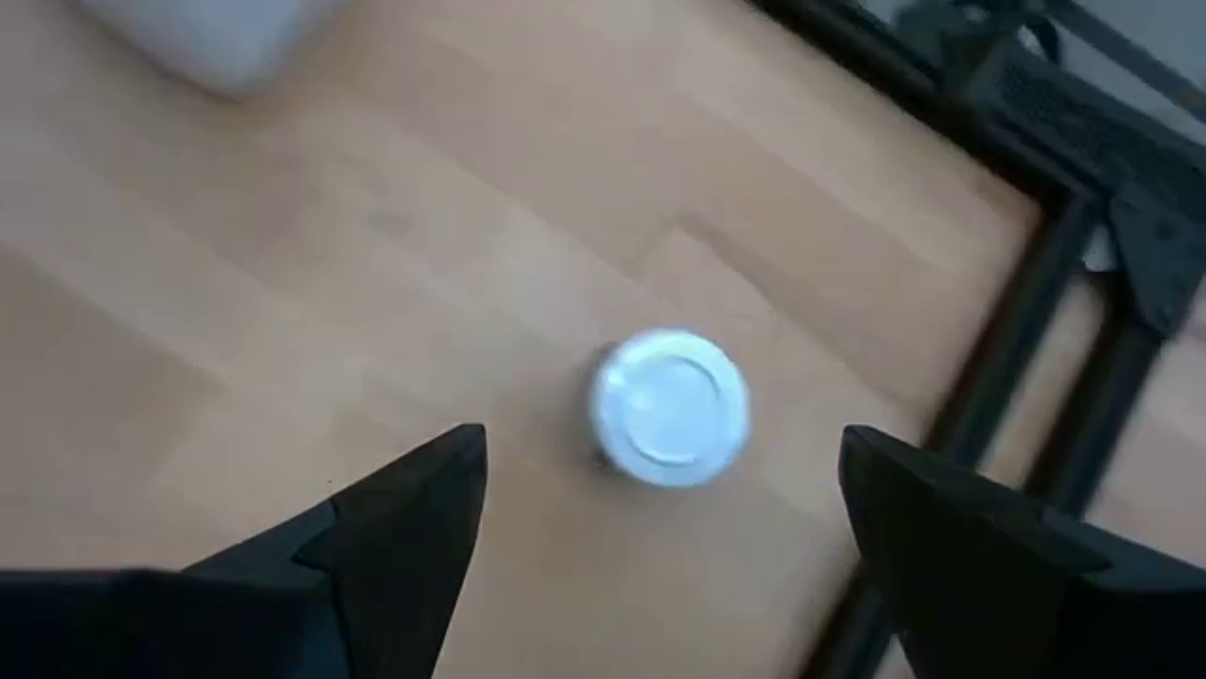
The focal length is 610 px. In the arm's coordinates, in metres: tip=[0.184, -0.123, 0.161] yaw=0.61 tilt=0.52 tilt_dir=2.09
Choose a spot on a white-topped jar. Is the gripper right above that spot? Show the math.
White-topped jar: pixel (671, 408)
Going straight down, the gripper lands at: (632, 445)
Offset right in the image ≈ 0.011 m
Offset up in the image ≈ 0.011 m
Image right, in the arm's axes = (cos(yaw), sin(yaw)) = (cos(0.61), sin(0.61)) = (0.820, 0.573)
Image up, in the arm's axes = (-sin(yaw), cos(yaw)) = (-0.573, 0.820)
Move = offset right × image right + offset up × image up = 0.011 × (0.820, 0.573) + 0.011 × (-0.573, 0.820) = (0.003, 0.015) m
Goal = tip + move = (0.184, -0.123) + (0.003, 0.015) = (0.187, -0.108) m
Distance to move = √(0.003² + 0.015²) = 0.015 m
Lined up (within 0.02 m)? 0.015 < 0.02, so yes
